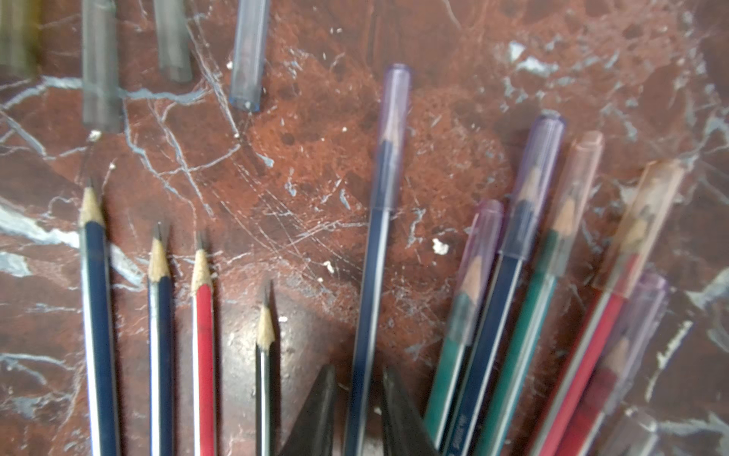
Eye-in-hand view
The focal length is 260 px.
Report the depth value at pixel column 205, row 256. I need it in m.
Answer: 0.095
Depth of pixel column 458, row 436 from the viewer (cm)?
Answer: 8.9
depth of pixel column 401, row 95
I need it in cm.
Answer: 9.1
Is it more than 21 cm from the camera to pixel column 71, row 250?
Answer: No.
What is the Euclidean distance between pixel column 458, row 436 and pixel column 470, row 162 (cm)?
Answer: 9.1
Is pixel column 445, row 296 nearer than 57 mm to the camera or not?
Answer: No.
